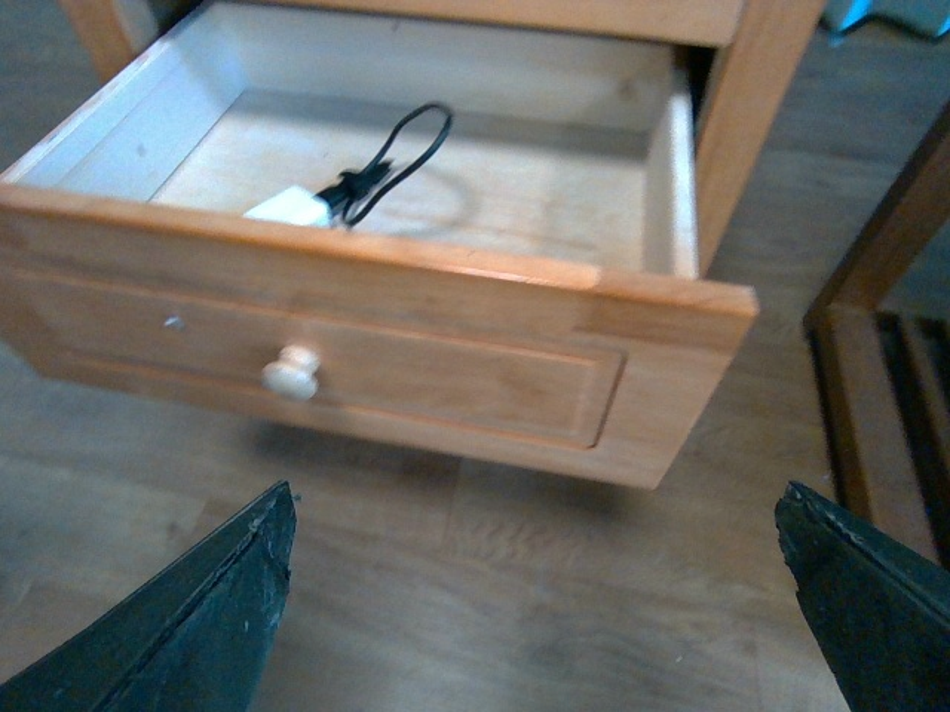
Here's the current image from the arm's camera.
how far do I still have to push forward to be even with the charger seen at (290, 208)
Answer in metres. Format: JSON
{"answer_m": 0.299}
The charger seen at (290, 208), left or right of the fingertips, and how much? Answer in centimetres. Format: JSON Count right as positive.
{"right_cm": -12.8}
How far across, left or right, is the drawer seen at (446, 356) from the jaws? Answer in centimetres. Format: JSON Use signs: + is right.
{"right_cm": -2.1}
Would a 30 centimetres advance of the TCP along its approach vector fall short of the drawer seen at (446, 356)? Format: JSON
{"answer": false}
